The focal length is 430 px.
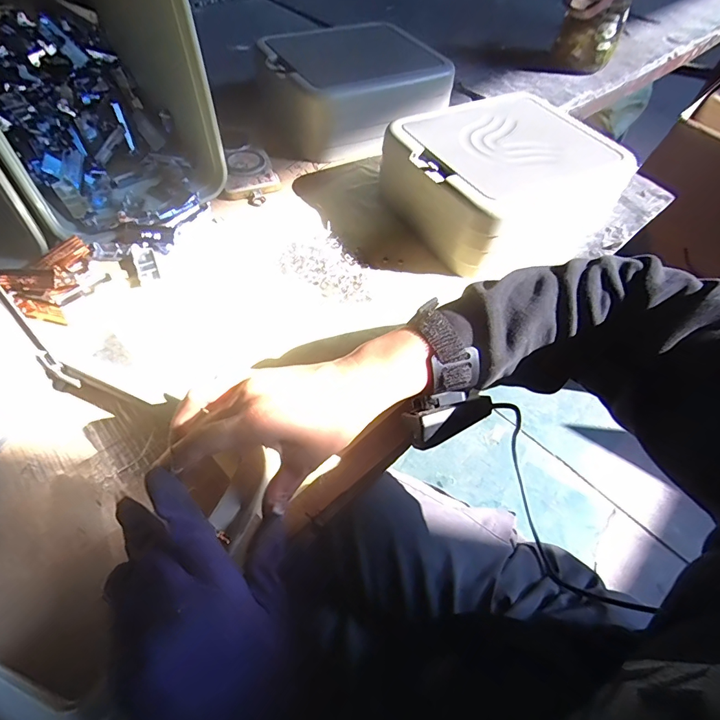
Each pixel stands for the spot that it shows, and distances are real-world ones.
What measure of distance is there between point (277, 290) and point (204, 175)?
22.0cm

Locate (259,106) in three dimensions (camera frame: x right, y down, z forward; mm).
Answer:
(-147, -371, 625)

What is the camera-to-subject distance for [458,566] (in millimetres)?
422

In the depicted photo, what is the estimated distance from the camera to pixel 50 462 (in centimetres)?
34.7

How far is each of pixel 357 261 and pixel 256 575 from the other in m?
0.35

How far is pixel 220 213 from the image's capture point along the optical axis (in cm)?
54.0

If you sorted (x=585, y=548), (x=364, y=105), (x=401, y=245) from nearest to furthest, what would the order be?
(x=401, y=245) → (x=364, y=105) → (x=585, y=548)

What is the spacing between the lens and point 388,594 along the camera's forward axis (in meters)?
0.42

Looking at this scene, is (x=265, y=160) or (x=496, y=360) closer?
(x=496, y=360)

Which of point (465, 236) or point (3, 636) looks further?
point (465, 236)

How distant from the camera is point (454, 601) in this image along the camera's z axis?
407 mm

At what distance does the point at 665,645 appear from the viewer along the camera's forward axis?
25.6cm

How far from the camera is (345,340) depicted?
440 millimetres

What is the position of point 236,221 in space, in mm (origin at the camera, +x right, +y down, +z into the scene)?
(-156, -174, 536)

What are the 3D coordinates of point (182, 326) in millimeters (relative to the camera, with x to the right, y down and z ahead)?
(-183, -35, 443)

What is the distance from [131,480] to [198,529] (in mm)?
117

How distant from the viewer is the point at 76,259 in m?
0.47

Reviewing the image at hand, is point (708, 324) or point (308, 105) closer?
point (708, 324)

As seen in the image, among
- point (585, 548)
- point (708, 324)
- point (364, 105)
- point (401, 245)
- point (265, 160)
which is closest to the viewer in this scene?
point (708, 324)

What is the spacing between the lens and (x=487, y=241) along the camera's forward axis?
45.4 cm

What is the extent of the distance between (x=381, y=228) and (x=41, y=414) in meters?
0.41

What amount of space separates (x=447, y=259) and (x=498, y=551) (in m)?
0.33

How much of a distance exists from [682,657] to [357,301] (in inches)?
14.70
